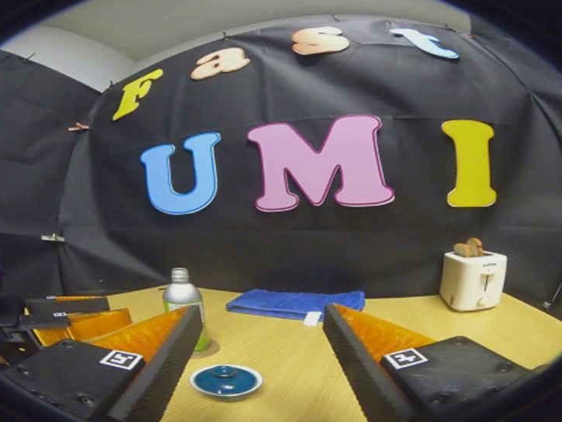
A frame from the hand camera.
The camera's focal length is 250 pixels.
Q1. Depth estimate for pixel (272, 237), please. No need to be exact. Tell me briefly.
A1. In this image, the depth of pixel (272, 237) is roughly 0.67 meters.

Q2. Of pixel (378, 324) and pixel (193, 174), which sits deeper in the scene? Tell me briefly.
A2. Given pixel (378, 324) and pixel (193, 174), the farther one from the lens is pixel (193, 174).

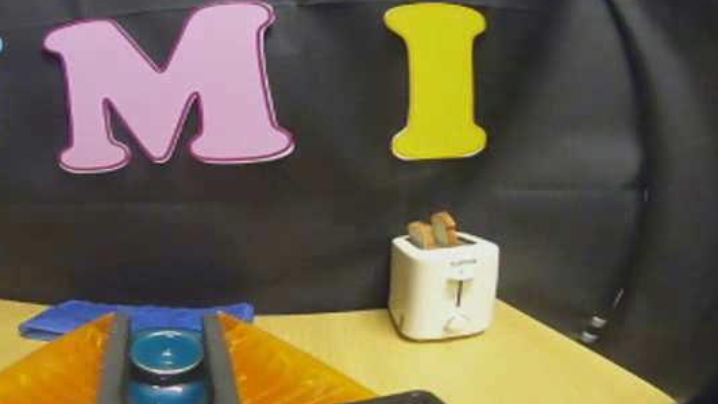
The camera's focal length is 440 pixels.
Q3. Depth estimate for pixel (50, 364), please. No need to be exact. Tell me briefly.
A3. In this image, the depth of pixel (50, 364) is roughly 0.08 meters.

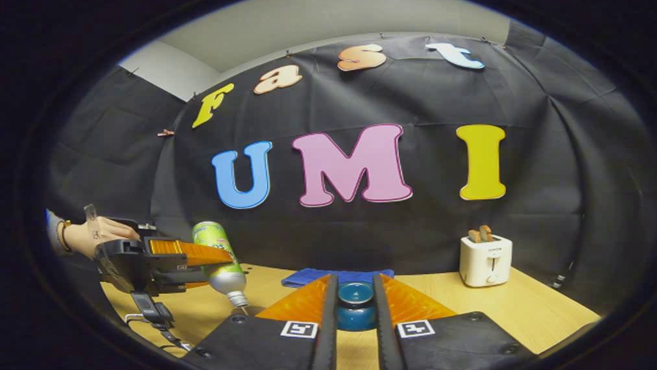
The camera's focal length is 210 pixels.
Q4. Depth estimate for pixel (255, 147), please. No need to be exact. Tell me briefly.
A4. In this image, the depth of pixel (255, 147) is roughly 0.79 meters.

